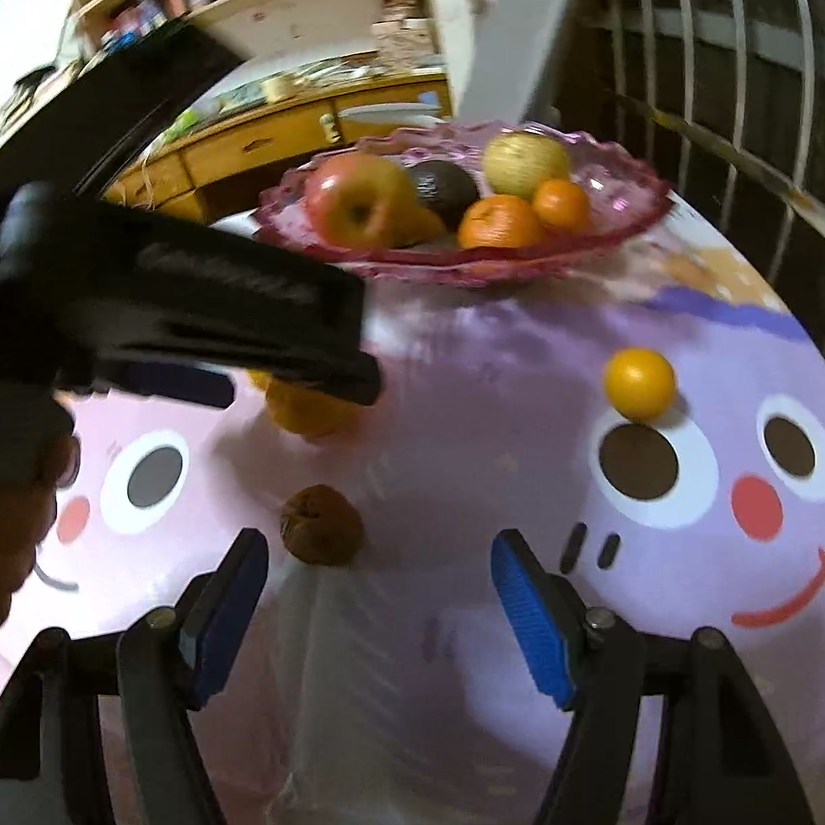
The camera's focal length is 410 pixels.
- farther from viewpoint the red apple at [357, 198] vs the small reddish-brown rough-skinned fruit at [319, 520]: The red apple
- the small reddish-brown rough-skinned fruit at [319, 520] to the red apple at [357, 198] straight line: 16.8 centimetres
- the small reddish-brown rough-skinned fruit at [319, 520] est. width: 3.0 centimetres
